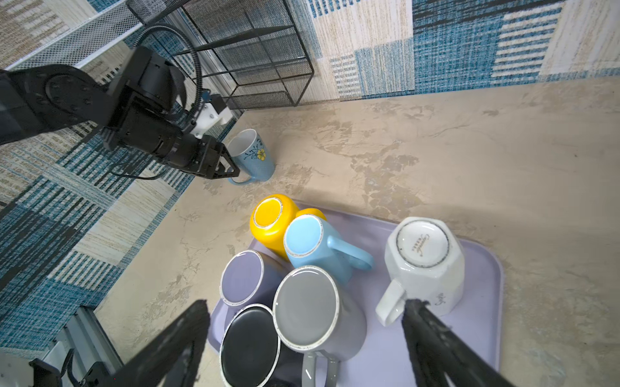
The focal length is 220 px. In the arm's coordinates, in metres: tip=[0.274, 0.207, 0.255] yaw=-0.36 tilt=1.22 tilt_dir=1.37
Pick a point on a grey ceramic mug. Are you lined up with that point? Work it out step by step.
Grey ceramic mug: at (319, 319)
Spot straight below the gripper: (383, 365)
Offset right in the image ~ -0.038 m
Offset up in the image ~ 0.027 m
Image right, in the arm's axes = (cos(yaw), sin(yaw)) = (cos(-0.36), sin(-0.36)) = (0.936, -0.352)
Image up, in the arm's axes = (-sin(yaw), cos(yaw)) = (0.352, 0.936)
Move = offset right * image right + offset up * image up = -0.038 * (0.936, -0.352) + 0.027 * (0.352, 0.936) = (-0.026, 0.039) m
Goal = tip + move = (0.274, 0.207) + (-0.026, 0.039) = (0.248, 0.246) m
Length of the move = sqrt((-0.026)**2 + 0.039**2) = 0.047 m
Lined up (within 0.02 m)? 0.047 >= 0.02, so no
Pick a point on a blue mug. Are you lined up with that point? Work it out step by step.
Blue mug: at (315, 245)
Spot straight below the gripper: (383, 365)
Offset right in the image ~ -0.042 m
Offset up in the image ~ 0.104 m
Image right, in the arm's axes = (cos(yaw), sin(yaw)) = (cos(-0.36), sin(-0.36)) = (0.936, -0.352)
Image up, in the arm's axes = (-sin(yaw), cos(yaw)) = (0.352, 0.936)
Move = offset right * image right + offset up * image up = -0.042 * (0.936, -0.352) + 0.104 * (0.352, 0.936) = (-0.003, 0.112) m
Goal = tip + move = (0.274, 0.207) + (-0.003, 0.112) = (0.271, 0.319) m
Length of the move = sqrt((-0.003)**2 + 0.112**2) = 0.112 m
Lined up (within 0.02 m)? 0.112 >= 0.02, so no
